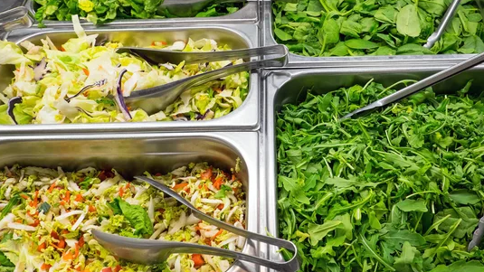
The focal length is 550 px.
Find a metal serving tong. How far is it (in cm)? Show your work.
Position in the image: (173, 247)
Edges: (91, 232), (296, 250)
Size in pixels = sqrt((296 - 91)^2 + (250 - 232)^2) = 206 px
Actual size: about 19.5 cm
Depth = focal length * actual size / size in pixels = 550 * 19.5 / 206 = 52.1 cm
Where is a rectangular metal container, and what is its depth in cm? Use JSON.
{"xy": [146, 39], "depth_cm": 71.4}
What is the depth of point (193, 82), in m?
0.648
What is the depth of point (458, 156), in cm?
58.3
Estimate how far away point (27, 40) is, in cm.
69.9
